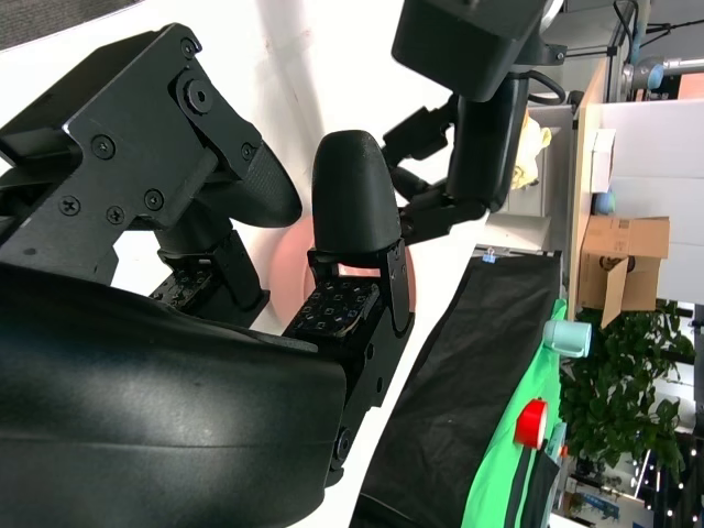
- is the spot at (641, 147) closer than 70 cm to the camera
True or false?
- False
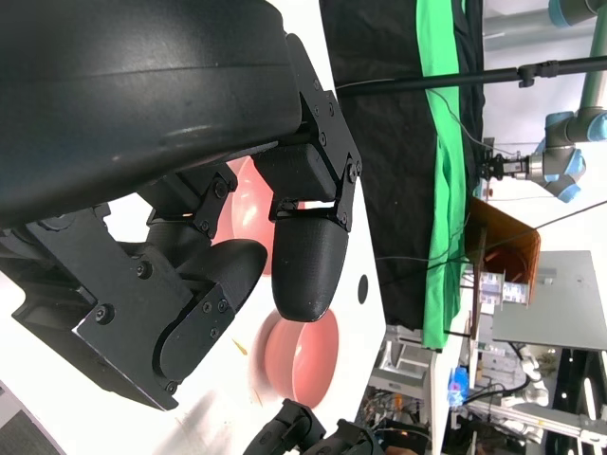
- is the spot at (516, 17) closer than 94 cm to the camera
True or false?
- False
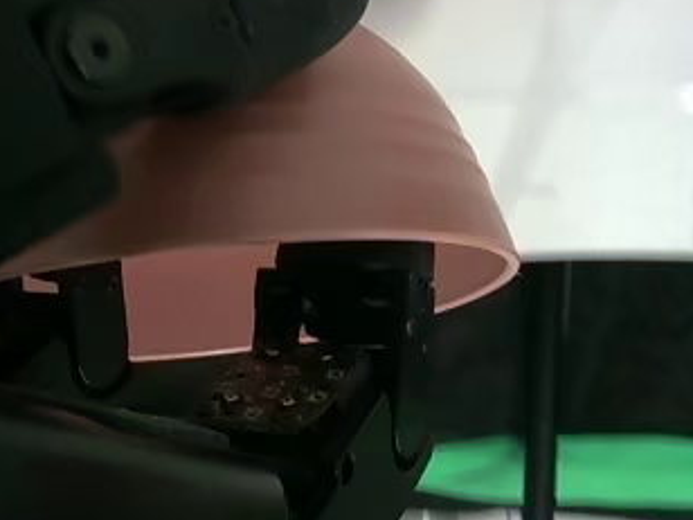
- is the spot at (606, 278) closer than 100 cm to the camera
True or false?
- True
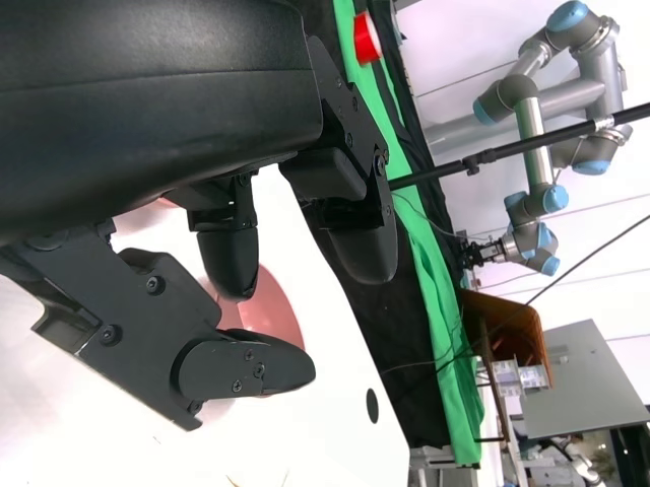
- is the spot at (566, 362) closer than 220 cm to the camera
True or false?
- True
